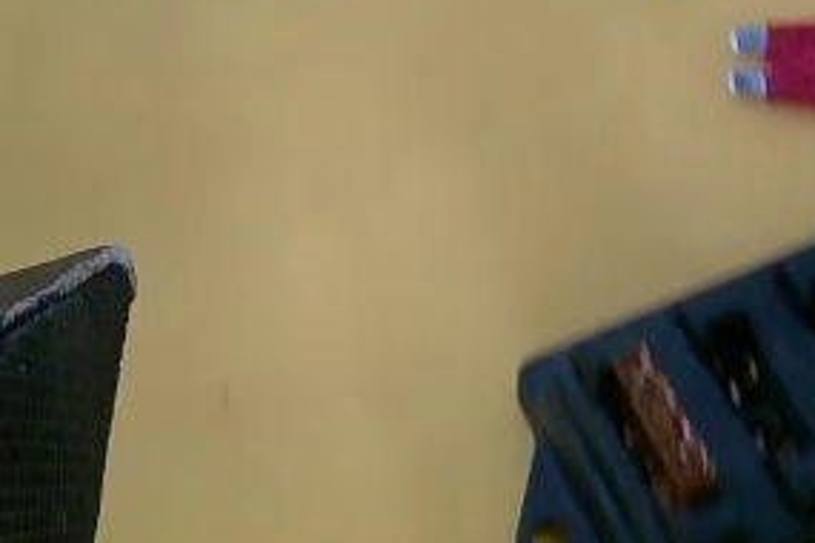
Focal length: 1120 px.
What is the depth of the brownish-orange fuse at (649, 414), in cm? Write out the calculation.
Actual size: about 2.0 cm
Edges: (618, 357), (699, 502)
Size in the image = sqrt((699 - 618)^2 + (502 - 357)^2) = 166 px
Depth = focal length * actual size / size in the image = 1120 * 2.0 / 166 = 13.5 cm
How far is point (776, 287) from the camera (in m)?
0.148
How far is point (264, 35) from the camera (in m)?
0.226
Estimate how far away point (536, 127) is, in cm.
20.7
